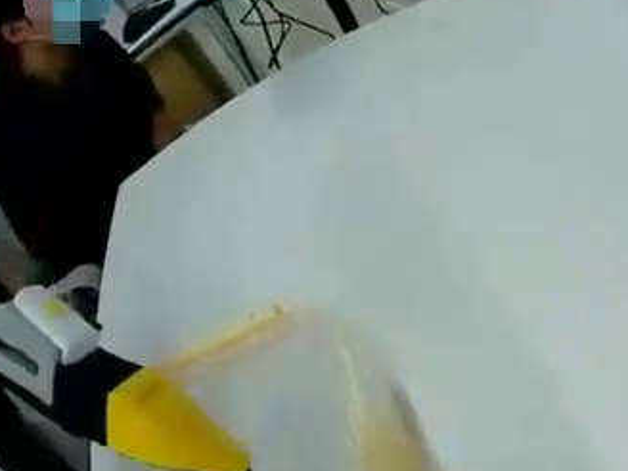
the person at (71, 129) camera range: 0.627m
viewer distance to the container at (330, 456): 0.175m
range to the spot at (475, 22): 0.377m
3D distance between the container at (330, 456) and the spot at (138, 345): 0.189m
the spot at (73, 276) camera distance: 0.680m
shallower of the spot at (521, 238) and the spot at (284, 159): The spot at (521, 238)
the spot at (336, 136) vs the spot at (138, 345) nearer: The spot at (138, 345)
